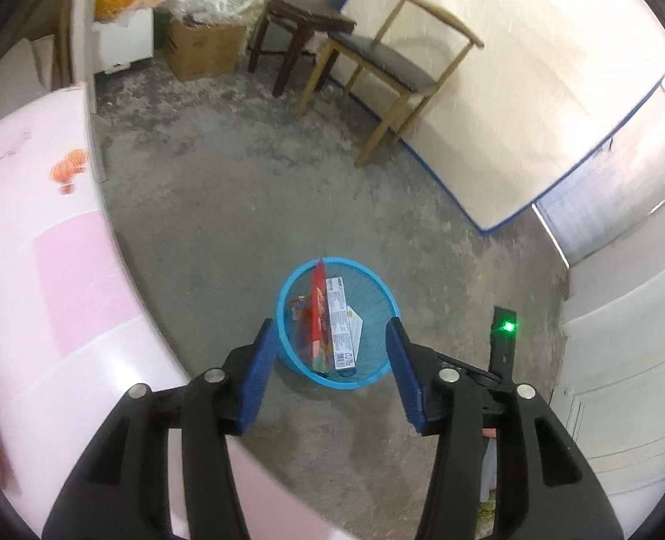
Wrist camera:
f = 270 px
Prompt: Check whether point (x=453, y=317) lies at a greater depth than point (x=419, y=458).
[a] Yes [b] No
Response: [a] Yes

Prompt: Do you think point (x=207, y=62) or point (x=148, y=165) is closer to the camera?
[a] point (x=207, y=62) [b] point (x=148, y=165)
Response: [b] point (x=148, y=165)

Prompt: How far is point (x=489, y=171) to point (x=148, y=165)?
[a] 242.0 cm [b] 136.5 cm [c] 428.9 cm [d] 77.0 cm
Response: [b] 136.5 cm

